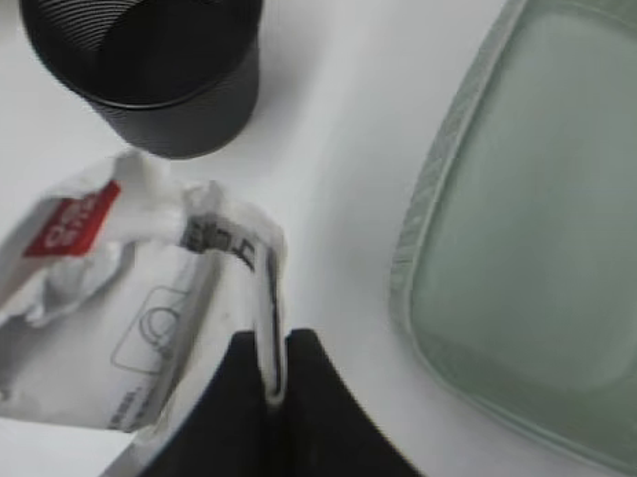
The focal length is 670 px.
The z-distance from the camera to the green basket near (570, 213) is 33.4cm.
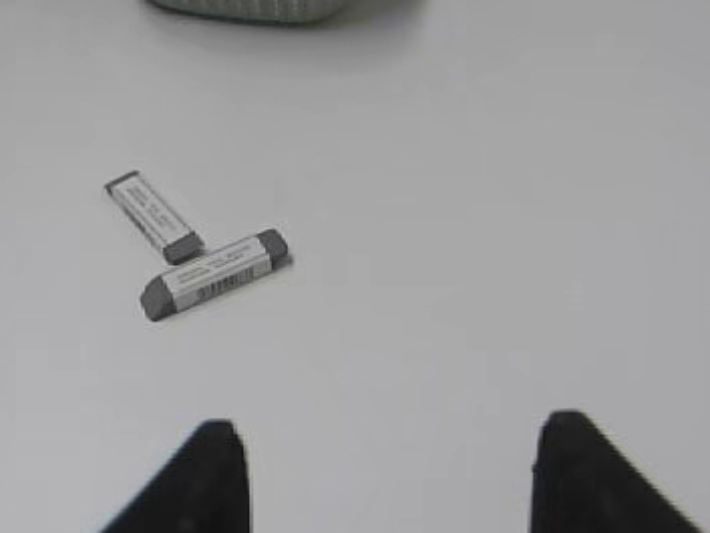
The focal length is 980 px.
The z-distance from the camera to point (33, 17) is 54.0cm.
